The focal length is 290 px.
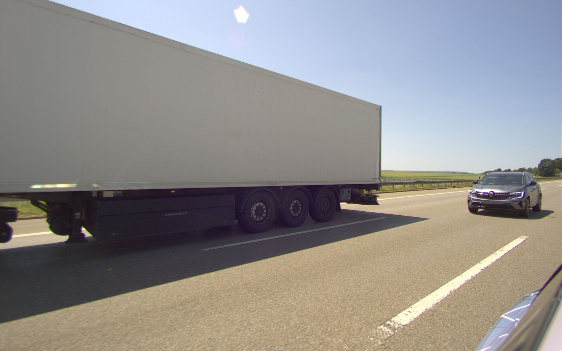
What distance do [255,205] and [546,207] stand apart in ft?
45.9

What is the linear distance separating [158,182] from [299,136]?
13.3 ft

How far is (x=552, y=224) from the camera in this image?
857 centimetres

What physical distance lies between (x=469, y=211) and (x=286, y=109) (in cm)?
865

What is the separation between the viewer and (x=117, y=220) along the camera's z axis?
5.41 metres

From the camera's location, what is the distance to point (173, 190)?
6.19m

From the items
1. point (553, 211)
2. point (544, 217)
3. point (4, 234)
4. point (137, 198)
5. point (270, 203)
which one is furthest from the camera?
point (553, 211)

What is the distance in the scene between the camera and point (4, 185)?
413 centimetres

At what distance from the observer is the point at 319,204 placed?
9008 millimetres

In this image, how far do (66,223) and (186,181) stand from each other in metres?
2.12

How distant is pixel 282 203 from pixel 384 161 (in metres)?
5.33

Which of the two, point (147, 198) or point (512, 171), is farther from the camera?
point (512, 171)

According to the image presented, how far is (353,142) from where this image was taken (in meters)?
9.81

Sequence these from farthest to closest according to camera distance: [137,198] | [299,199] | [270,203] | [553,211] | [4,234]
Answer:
1. [553,211]
2. [299,199]
3. [270,203]
4. [137,198]
5. [4,234]

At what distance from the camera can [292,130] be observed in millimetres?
7951

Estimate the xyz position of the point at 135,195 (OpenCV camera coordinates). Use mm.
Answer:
(-2805, 442, 5746)

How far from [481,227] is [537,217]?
4.00 metres

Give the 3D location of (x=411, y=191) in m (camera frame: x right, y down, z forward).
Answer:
(10.74, 1.52, 23.30)

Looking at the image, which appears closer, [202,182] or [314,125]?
[202,182]

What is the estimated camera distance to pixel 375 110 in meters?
10.7

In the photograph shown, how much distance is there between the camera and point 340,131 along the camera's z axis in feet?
30.7

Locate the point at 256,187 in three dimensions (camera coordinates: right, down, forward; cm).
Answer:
(-54, 41, 774)

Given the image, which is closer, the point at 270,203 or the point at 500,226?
the point at 270,203
